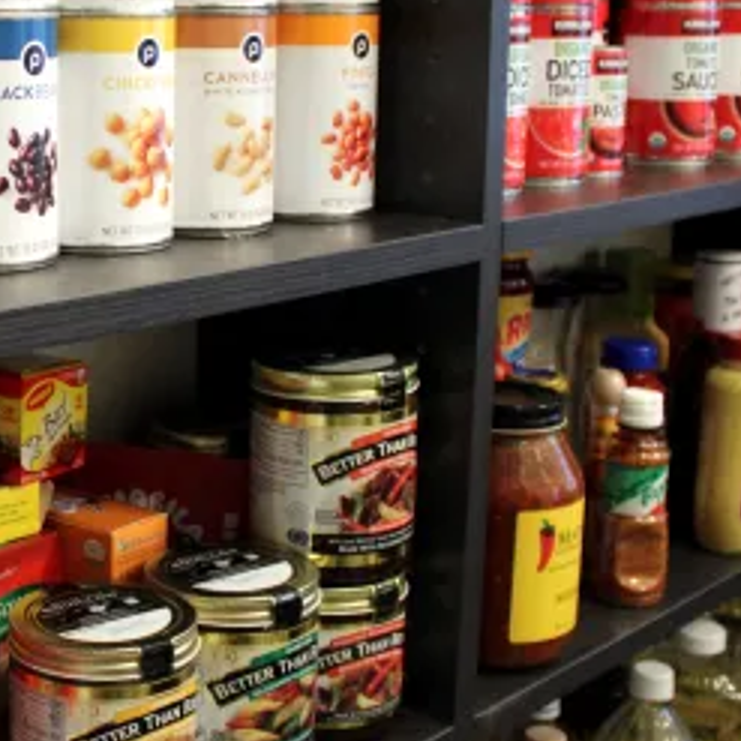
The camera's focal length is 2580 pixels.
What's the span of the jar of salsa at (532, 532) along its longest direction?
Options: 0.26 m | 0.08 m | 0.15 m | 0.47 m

0.15 m

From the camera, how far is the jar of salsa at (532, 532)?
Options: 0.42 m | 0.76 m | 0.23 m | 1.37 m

1.37 m

